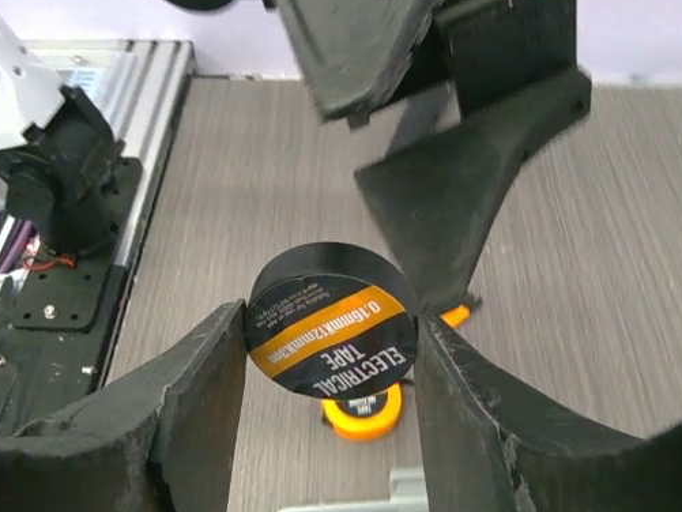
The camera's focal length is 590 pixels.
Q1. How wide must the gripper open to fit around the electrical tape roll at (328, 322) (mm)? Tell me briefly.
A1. The true width of the electrical tape roll at (328, 322) is 40 mm.

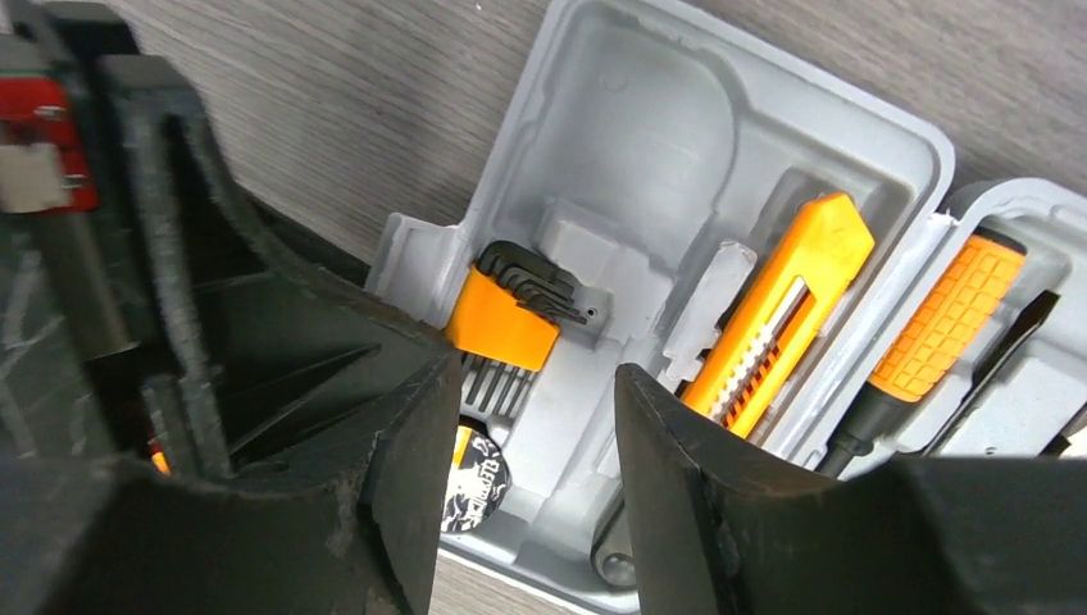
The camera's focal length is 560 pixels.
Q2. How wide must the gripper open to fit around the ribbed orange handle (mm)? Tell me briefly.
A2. The true width of the ribbed orange handle is 17 mm.

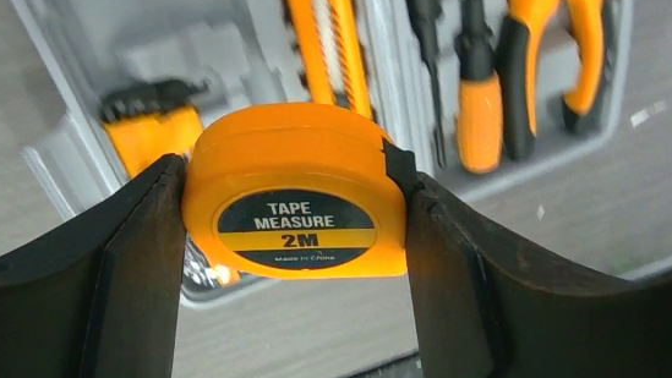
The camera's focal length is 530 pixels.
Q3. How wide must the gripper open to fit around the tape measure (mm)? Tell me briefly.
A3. The true width of the tape measure is 51 mm.

